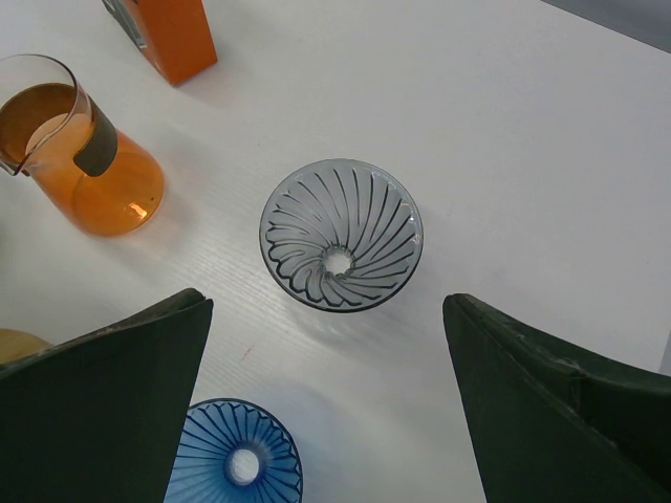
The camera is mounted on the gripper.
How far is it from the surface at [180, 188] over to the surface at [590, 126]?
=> ~0.402 metres.
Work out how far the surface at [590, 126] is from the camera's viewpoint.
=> ~0.406 metres.
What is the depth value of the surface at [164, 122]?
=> ~0.398 metres.
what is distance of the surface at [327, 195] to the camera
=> ~0.306 metres.
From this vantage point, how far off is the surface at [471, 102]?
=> ~0.412 metres.
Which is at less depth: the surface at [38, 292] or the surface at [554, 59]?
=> The surface at [38, 292].
